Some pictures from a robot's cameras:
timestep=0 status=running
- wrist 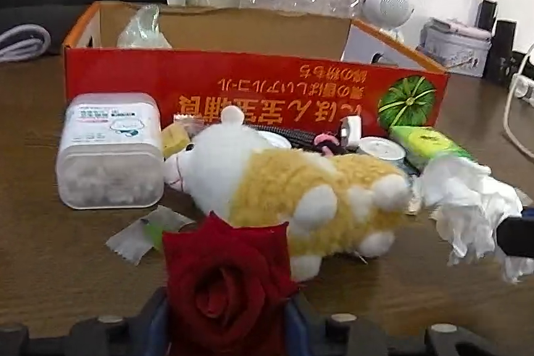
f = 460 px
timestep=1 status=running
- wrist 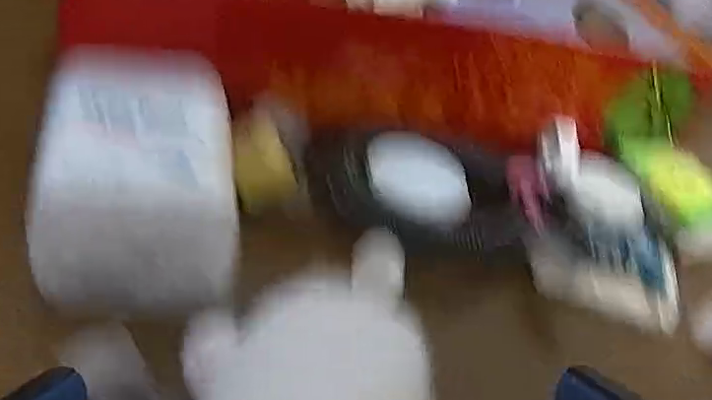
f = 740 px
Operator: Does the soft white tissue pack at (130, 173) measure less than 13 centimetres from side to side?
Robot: Yes.
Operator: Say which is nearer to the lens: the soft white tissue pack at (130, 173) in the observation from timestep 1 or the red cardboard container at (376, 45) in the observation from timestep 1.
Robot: The soft white tissue pack.
